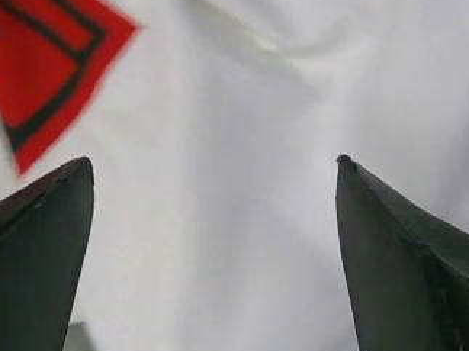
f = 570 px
Relative to the gripper, the white t-shirt located at (337,34) is on the right.
The forward distance from the fingertips along the approach axis to the white t-shirt located at (337,34) is eleven centimetres.
